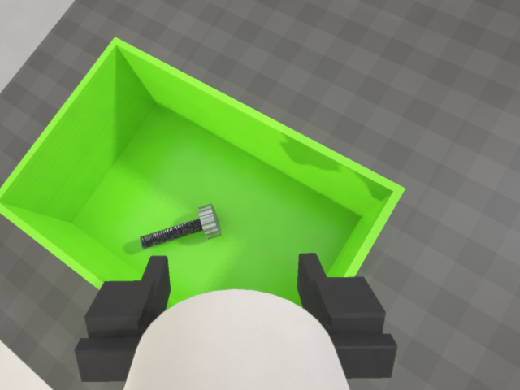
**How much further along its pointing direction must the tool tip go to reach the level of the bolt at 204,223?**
~82 millimeters.

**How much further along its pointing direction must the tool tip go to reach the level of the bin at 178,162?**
~135 millimeters.

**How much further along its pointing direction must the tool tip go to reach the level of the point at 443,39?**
~167 millimeters.

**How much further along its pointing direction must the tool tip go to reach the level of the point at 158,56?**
~199 millimeters.

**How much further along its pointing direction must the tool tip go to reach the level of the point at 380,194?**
~43 millimeters.

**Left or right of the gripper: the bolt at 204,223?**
Left.

